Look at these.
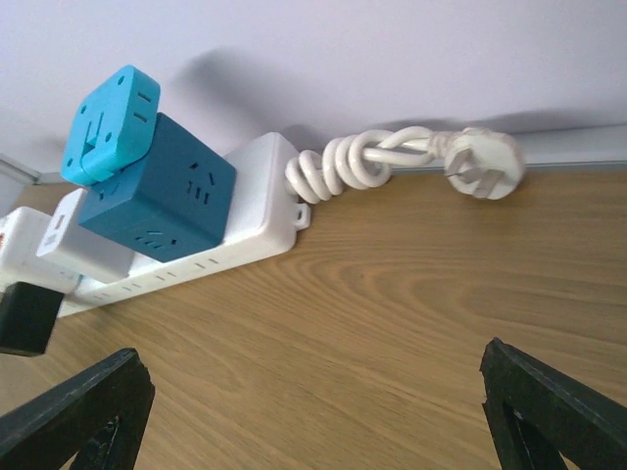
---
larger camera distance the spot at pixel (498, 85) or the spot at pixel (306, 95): spot at pixel (306, 95)
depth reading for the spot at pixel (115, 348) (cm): 29.7
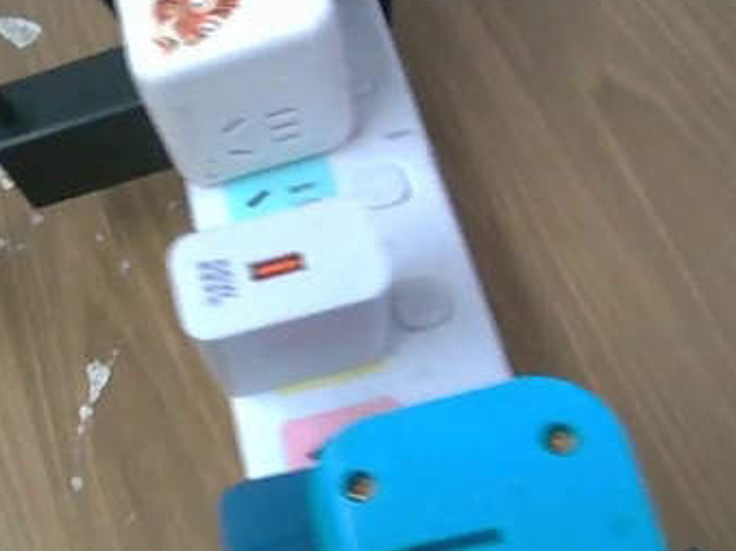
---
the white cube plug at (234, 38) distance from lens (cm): 22.7
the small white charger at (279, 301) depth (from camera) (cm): 20.1
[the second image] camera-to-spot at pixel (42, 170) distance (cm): 25.3
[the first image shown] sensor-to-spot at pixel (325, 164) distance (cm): 20.6
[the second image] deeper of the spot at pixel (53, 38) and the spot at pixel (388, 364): spot at pixel (53, 38)
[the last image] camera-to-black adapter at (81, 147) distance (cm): 25.0
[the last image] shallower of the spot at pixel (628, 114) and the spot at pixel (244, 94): spot at pixel (244, 94)
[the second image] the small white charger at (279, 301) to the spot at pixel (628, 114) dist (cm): 19.0
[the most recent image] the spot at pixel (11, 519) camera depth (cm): 24.8
